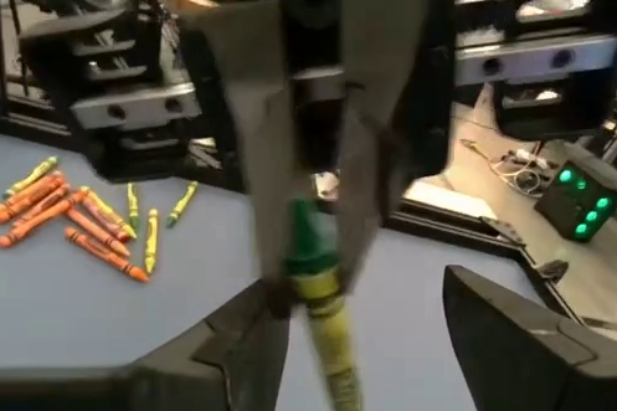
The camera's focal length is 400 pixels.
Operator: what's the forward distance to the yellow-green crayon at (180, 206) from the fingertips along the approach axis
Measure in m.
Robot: Around 0.334 m
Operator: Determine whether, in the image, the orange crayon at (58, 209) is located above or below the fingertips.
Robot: Above
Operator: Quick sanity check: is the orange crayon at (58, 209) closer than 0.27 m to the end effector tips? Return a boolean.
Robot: False
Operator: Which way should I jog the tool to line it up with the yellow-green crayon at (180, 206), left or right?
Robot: Left
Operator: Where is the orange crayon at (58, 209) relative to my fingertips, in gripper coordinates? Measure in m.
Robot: 0.261 m left, then 0.066 m down, then 0.261 m forward
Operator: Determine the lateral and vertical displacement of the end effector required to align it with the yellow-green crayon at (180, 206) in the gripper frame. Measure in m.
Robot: 0.173 m left, then 0.088 m down
